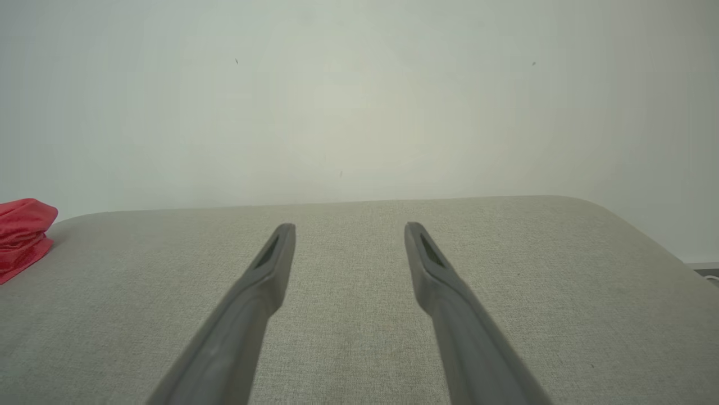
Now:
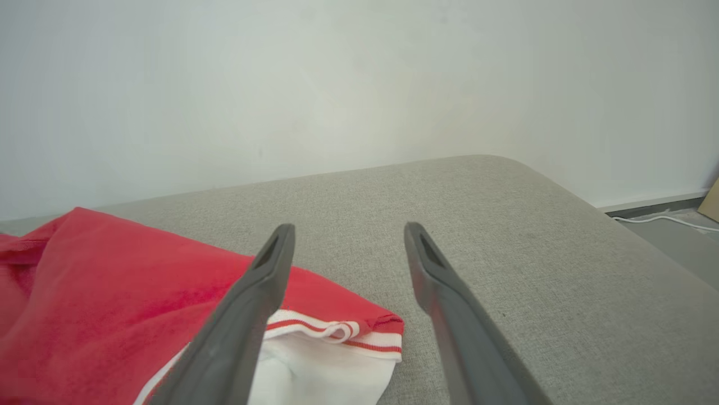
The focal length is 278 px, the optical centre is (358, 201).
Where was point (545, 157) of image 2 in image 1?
[632, 203]
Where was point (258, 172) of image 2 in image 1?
[337, 191]
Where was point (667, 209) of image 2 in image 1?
out of view
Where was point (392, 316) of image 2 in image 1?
hidden
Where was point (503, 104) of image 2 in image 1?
[589, 146]
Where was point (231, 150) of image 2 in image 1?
[318, 169]
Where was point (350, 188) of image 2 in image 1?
[433, 219]
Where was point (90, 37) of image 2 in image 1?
[220, 68]
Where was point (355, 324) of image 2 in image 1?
hidden
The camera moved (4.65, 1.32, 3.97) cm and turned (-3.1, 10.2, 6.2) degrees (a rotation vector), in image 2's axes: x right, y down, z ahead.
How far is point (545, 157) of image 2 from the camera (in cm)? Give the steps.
Same point in image 1: (632, 203)
Lens distortion: too large to triangulate
Estimated depth ≈ 63.1 cm
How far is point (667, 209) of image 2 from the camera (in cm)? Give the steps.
Same point in image 1: out of view, so can't triangulate
Estimated depth ≈ 75.8 cm
